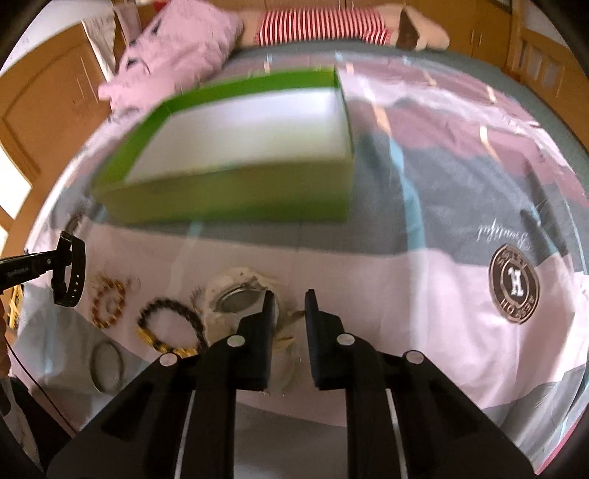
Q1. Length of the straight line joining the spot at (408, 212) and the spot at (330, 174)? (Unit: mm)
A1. 84 millimetres

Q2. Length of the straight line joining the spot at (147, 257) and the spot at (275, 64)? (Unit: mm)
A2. 538 millimetres

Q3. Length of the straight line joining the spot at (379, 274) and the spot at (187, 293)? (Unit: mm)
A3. 163 millimetres

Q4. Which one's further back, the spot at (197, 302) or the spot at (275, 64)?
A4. the spot at (275, 64)

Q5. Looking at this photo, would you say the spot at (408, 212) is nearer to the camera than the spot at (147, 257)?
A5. yes

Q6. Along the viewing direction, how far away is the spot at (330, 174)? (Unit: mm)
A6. 147 millimetres

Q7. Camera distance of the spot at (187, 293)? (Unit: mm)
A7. 182 millimetres

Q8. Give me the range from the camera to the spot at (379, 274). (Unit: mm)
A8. 167 millimetres

